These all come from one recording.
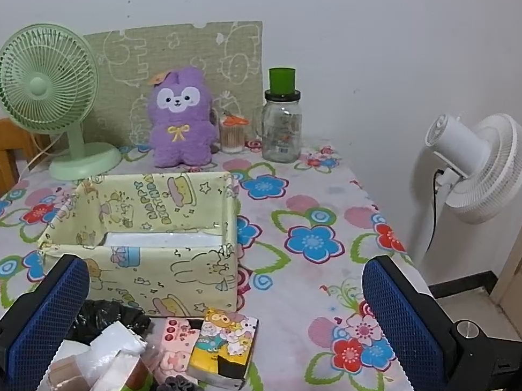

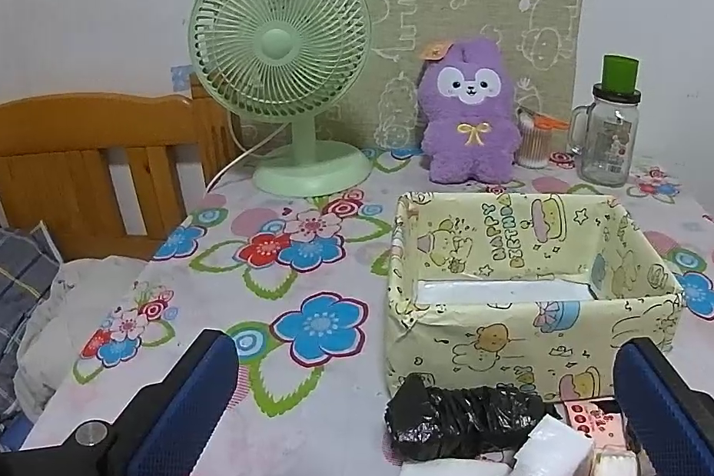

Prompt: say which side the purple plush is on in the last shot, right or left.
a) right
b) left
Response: a

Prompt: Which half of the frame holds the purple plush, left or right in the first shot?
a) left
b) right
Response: a

